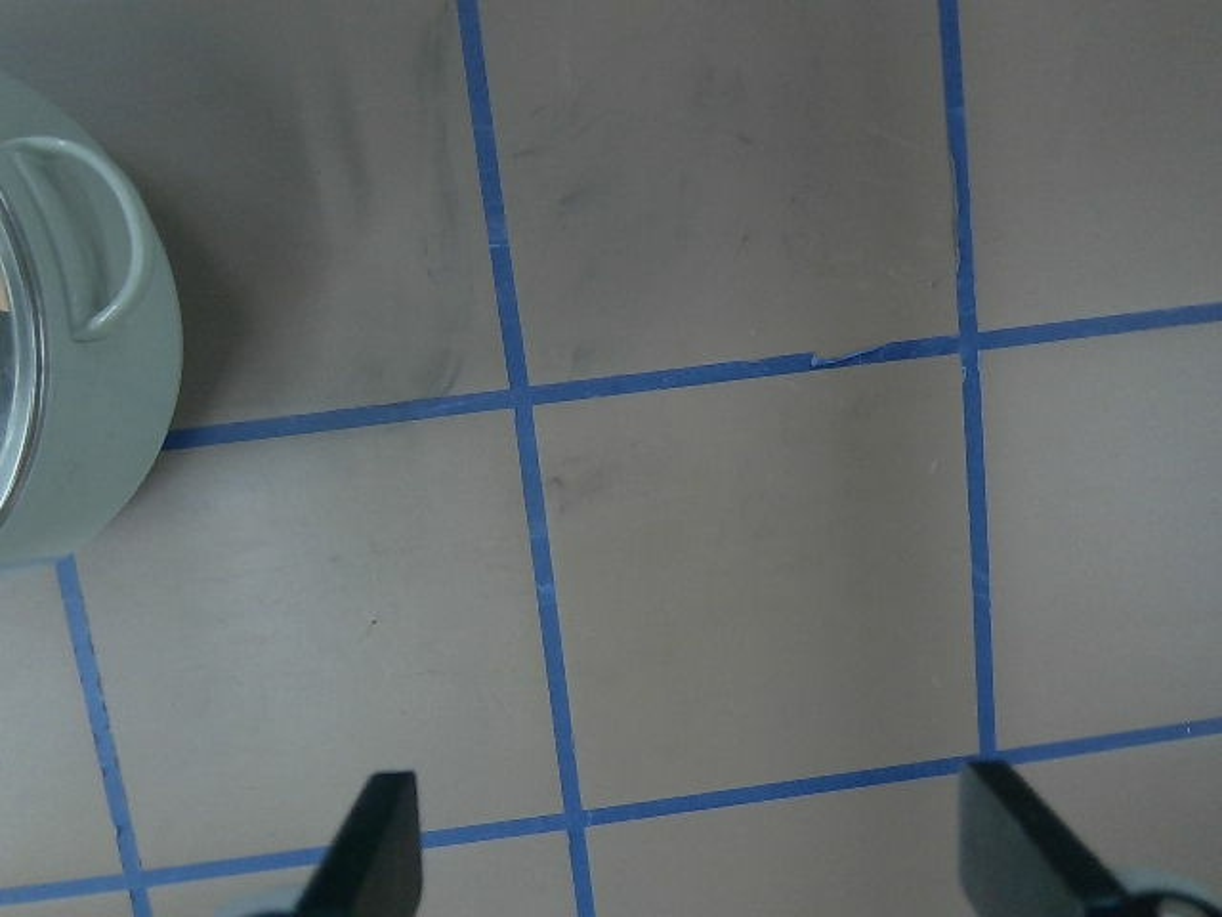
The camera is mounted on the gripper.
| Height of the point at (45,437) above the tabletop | 131 mm |
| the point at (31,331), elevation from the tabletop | 139 mm |
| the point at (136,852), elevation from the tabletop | 0 mm |
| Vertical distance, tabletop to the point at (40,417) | 134 mm |
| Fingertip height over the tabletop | 309 mm |
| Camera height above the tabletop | 456 mm |
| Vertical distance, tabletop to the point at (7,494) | 142 mm |
